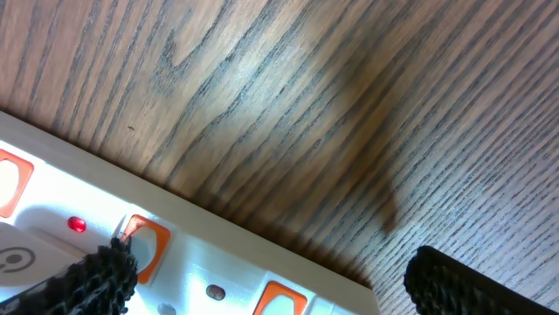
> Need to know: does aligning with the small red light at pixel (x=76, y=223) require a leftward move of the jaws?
Yes
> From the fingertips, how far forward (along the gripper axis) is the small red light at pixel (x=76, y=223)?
0.3 in
